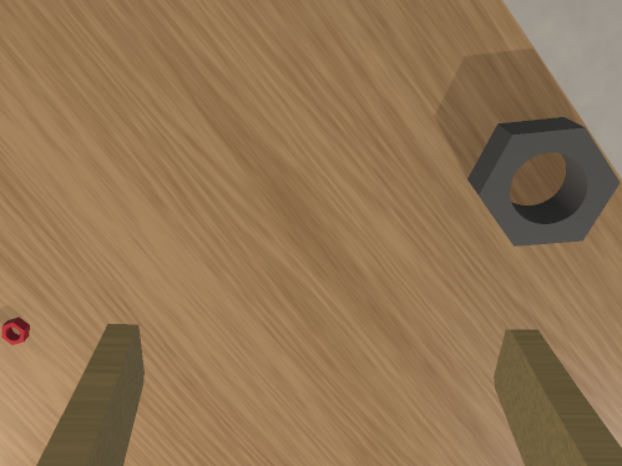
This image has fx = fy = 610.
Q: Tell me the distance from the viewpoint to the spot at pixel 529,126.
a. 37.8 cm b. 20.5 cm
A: b
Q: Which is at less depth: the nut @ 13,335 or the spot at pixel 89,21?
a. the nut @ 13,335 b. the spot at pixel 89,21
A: b
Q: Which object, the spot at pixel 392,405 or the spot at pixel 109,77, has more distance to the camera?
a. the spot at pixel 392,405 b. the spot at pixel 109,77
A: a
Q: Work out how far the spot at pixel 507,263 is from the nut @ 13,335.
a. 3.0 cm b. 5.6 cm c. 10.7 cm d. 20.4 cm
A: d
